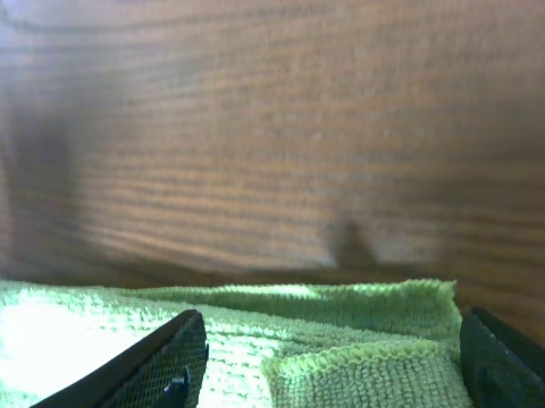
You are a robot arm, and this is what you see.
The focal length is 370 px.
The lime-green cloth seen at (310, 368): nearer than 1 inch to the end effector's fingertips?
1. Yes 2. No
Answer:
1
